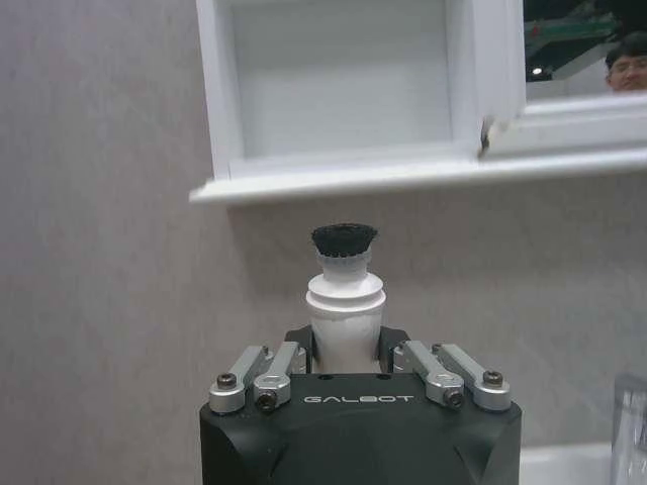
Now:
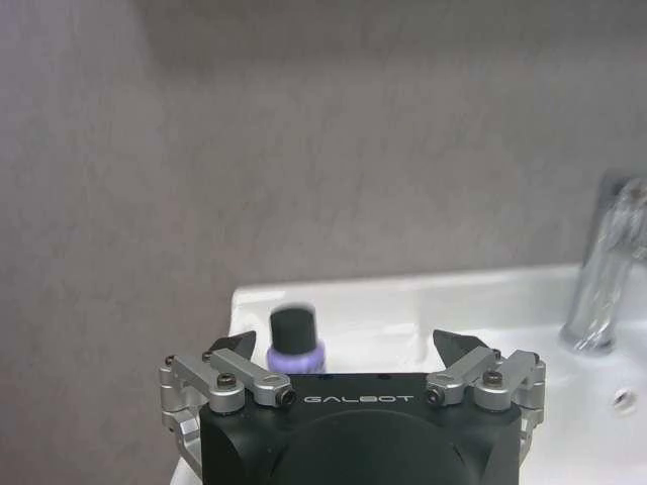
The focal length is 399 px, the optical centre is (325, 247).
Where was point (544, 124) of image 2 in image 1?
[562, 325]
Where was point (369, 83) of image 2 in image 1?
[416, 298]
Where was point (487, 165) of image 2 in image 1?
[517, 357]
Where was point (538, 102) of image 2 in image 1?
[554, 308]
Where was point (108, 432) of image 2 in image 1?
out of view
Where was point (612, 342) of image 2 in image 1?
out of view
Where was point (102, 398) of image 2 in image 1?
out of view
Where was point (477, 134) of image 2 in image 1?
[506, 334]
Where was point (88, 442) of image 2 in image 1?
out of view
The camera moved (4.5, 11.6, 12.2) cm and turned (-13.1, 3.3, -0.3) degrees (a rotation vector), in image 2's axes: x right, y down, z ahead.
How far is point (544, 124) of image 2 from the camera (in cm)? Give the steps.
Same point in image 1: (562, 325)
Lens distortion: small
Without the rotation = (562, 325) rotated by (13.1, -3.3, 0.3) degrees = (528, 233)
Parallax in y = 233 − 124 = 109 px
Pixels from centre = 233 − 247 = -14 px
Depth = (focal length × move down − pixels from centre × move ahead) / parallax = (399 × 11.6 − (-14) × 12.2) / 109 = (4628.4 − (-170.8)) / 109 = 4799.2 / 109 = 44.0 cm
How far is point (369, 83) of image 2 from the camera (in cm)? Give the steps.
Same point in image 1: (416, 298)
Lens distortion: small
Without the rotation = (416, 298) rotated by (13.1, -3.3, 0.3) degrees = (392, 207)
Parallax in y = 207 − 83 = 124 px
Pixels from centre = 207 − 247 = -40 px
Depth = (focal length × move down − pixels from centre × move ahead) / parallax = (399 × 11.6 − (-40) × 12.2) / 124 = (4628.4 − (-488)) / 124 = 5116.4 / 124 = 41.3 cm
